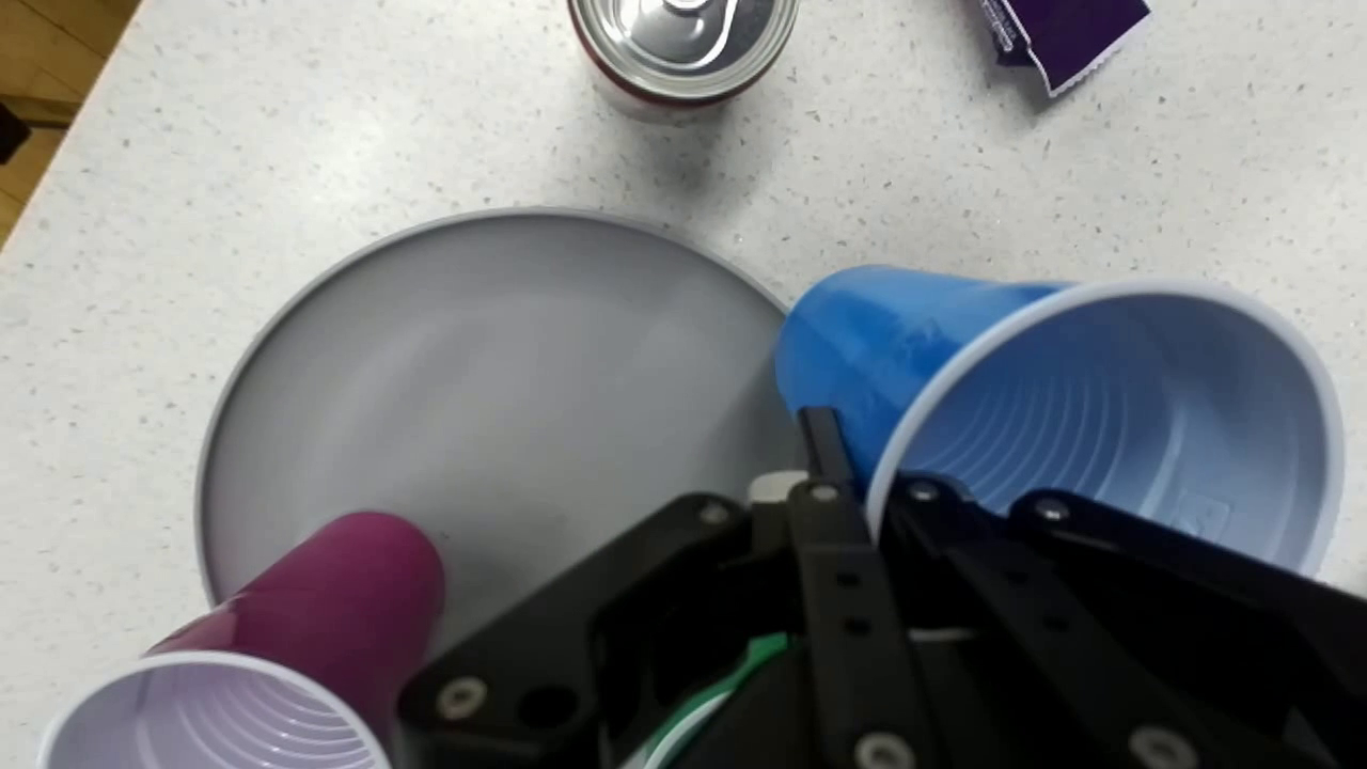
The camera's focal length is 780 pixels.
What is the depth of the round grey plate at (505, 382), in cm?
29.9
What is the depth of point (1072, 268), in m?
0.315
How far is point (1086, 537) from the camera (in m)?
0.115
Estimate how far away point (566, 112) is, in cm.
28.3
